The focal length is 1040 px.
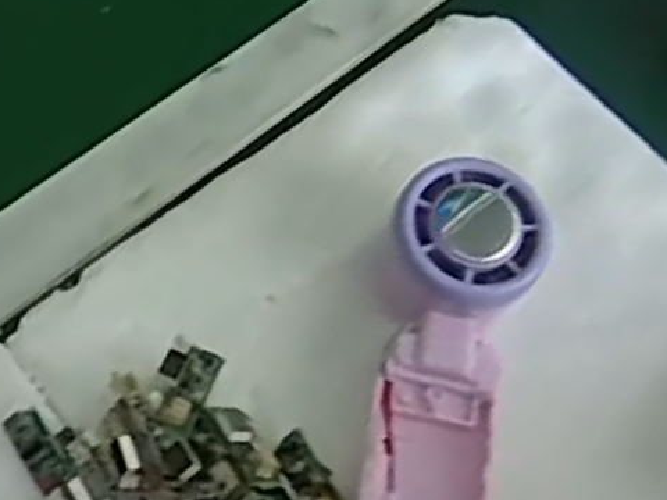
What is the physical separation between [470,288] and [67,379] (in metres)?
0.153

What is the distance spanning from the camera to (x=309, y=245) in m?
0.433

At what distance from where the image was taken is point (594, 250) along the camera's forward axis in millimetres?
455

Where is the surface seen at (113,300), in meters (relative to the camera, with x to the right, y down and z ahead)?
(-0.087, 0.020, 0.411)

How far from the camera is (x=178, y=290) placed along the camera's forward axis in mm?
418

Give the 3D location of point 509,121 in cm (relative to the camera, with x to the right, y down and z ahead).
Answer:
(7.6, -5.6, 46.2)

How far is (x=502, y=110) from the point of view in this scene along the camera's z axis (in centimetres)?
46.6

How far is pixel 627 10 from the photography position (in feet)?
1.683

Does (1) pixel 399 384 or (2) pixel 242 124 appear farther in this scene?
(2) pixel 242 124

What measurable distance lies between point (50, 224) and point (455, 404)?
176mm

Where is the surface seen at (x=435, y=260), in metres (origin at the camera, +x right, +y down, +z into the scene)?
(0.036, 0.003, 0.379)

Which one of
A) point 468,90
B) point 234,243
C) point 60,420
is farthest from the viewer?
point 468,90

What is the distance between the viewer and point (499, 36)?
19.12 inches

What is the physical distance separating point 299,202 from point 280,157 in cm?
2.2

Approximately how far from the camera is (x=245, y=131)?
466mm

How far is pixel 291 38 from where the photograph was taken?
48.4 cm

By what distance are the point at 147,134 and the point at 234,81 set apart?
0.049 metres

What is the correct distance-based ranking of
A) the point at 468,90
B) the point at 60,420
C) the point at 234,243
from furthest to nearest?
the point at 468,90 > the point at 234,243 > the point at 60,420

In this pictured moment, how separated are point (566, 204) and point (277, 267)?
0.127 metres

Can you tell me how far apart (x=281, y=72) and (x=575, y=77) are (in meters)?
0.135

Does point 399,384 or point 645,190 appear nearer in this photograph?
point 399,384

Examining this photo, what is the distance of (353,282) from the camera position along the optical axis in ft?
1.387
